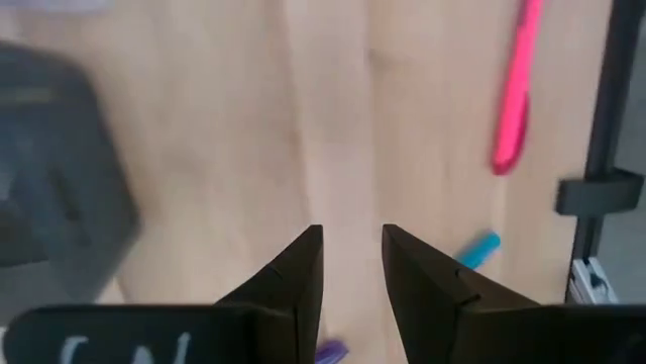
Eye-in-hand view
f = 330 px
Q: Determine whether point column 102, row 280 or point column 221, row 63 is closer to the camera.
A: point column 221, row 63
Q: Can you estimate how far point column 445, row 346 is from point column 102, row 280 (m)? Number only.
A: 0.237
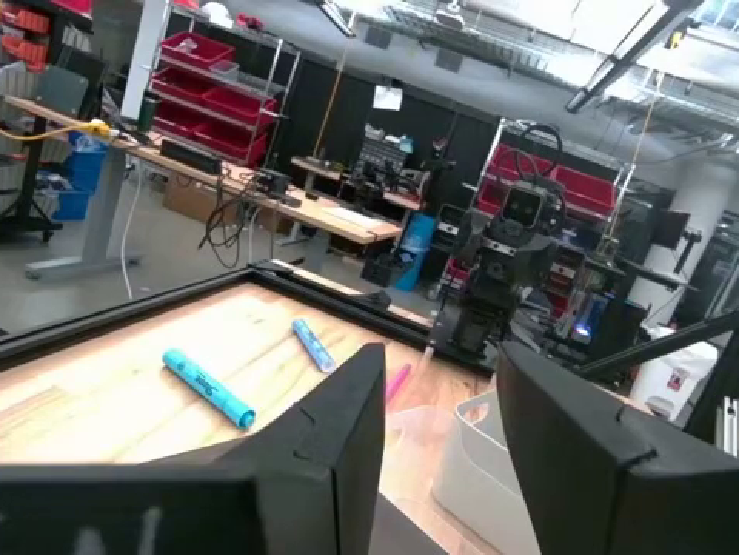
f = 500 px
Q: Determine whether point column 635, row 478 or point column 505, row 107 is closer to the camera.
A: point column 635, row 478
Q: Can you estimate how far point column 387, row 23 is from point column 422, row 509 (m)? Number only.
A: 5.193
